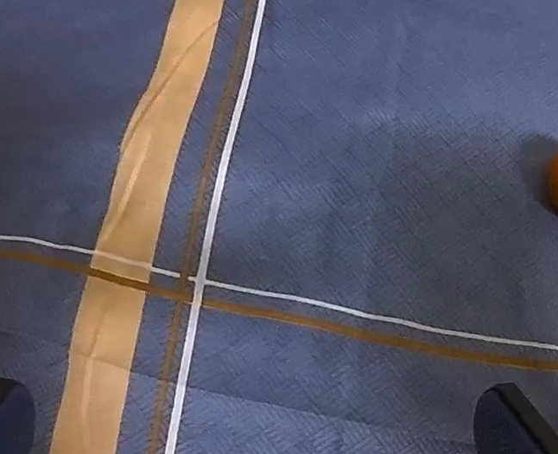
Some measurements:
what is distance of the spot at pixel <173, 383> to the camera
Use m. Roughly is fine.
approx. 0.18 m
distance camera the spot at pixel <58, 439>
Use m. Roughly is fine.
approx. 0.17 m
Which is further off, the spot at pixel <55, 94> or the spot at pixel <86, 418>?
the spot at pixel <55, 94>
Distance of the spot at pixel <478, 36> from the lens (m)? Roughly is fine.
approx. 0.25 m
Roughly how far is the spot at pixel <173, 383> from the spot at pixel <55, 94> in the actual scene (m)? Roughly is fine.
approx. 0.15 m
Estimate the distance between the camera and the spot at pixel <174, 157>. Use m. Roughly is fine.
approx. 0.22 m
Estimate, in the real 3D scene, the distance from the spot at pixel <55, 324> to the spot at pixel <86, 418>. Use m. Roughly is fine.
approx. 0.04 m
